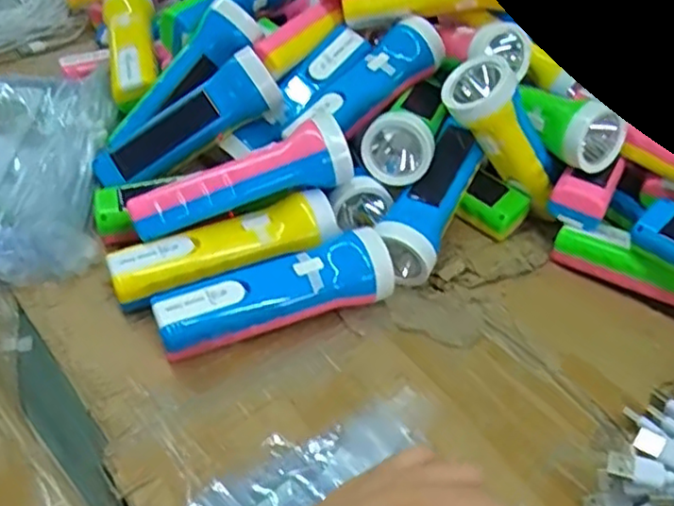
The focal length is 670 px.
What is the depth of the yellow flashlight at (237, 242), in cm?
47.2
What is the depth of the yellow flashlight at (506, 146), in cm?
52.3
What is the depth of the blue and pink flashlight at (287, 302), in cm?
45.2
